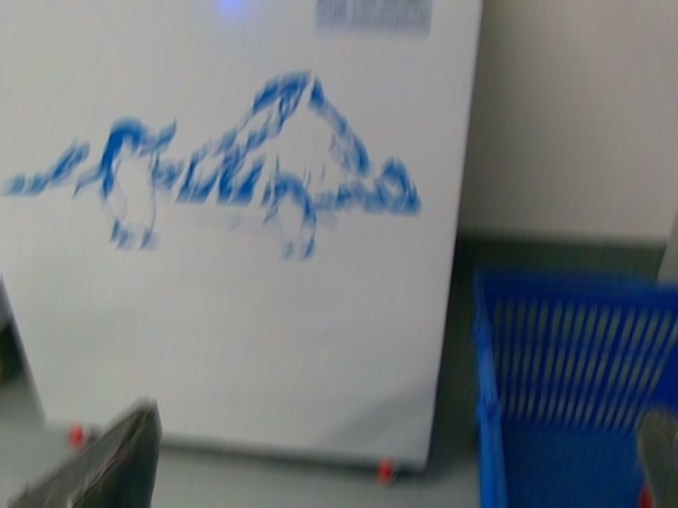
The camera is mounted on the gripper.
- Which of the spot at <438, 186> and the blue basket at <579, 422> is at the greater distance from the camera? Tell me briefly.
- The blue basket at <579, 422>, I'd say.
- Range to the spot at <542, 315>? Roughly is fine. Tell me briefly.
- Looks like 0.81 metres.
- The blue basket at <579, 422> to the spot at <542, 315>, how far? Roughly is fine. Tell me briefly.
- Roughly 0.20 metres in a straight line.
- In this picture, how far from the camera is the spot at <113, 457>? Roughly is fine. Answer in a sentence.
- The camera is 0.08 metres from the spot at <113, 457>.
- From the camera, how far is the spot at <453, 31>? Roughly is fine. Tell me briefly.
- Roughly 0.51 metres.
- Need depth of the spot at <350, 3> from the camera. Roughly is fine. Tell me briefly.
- 0.51 metres from the camera.
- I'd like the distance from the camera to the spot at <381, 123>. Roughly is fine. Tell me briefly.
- Looks like 0.55 metres.
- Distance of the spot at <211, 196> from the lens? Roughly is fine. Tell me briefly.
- Roughly 0.60 metres from the viewpoint.
